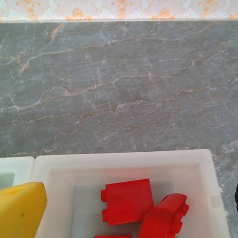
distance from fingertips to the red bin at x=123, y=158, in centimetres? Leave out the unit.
3.9

